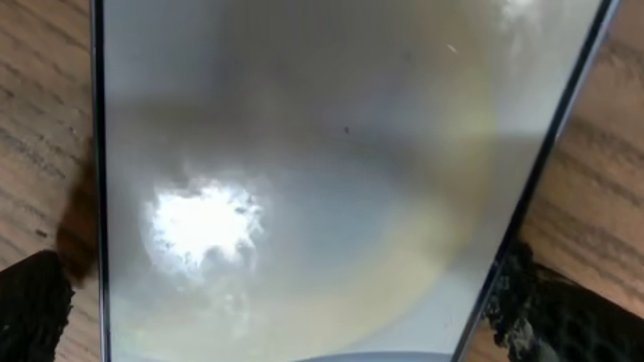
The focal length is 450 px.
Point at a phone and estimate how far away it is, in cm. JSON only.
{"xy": [353, 11], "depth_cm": 7.4}
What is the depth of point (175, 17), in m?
0.07
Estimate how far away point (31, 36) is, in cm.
7.8
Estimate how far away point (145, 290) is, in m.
0.10
